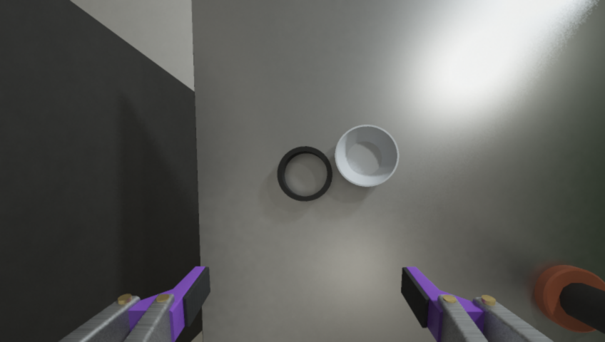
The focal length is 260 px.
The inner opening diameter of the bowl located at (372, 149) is 3.7 inches.
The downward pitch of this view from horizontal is 81°.
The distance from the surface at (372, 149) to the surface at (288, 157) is 5.6 inches.
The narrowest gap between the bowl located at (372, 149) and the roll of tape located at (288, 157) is 0.5 inches.
